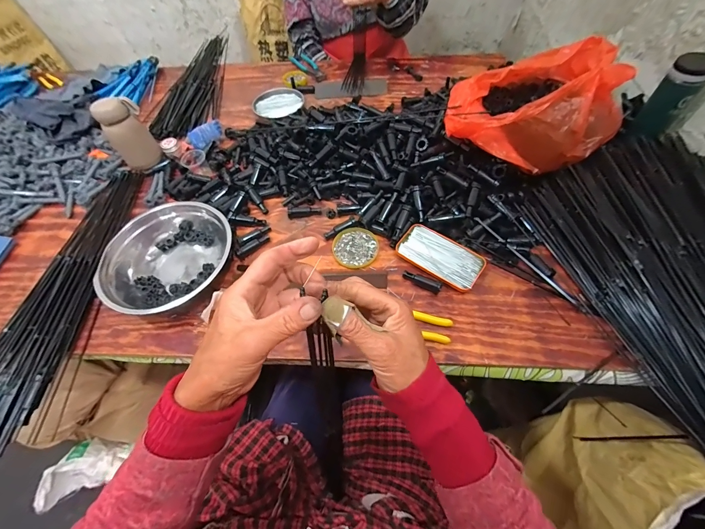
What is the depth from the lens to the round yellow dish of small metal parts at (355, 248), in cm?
57.5
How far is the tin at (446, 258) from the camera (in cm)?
54.5
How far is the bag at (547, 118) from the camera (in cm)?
59.4
